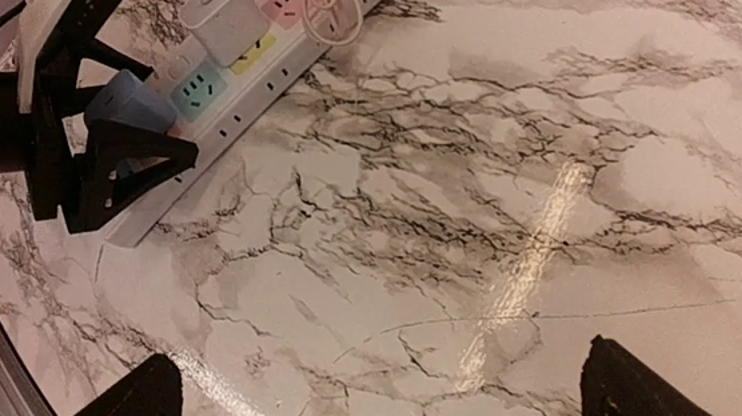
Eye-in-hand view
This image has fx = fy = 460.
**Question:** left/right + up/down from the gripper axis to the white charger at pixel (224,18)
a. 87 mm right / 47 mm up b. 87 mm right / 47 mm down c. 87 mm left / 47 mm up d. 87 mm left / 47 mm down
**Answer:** c. 87 mm left / 47 mm up

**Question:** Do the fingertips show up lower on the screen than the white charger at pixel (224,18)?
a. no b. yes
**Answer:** b. yes

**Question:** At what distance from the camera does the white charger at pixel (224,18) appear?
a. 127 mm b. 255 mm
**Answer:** b. 255 mm

